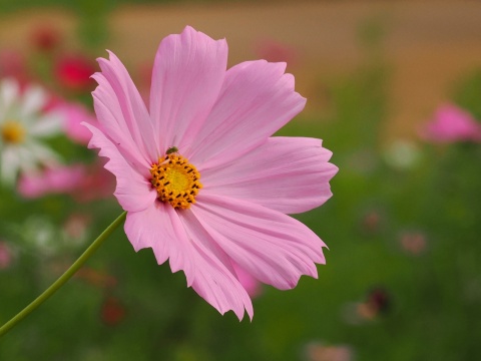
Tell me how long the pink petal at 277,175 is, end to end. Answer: The longest visible dimension of the pink petal at 277,175 is 3.6 cm.
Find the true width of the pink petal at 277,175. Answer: The width across the pink petal at 277,175 works out to 2.0 cm.
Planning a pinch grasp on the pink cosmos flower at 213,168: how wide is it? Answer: The width across the pink cosmos flower at 213,168 works out to 6.9 cm.
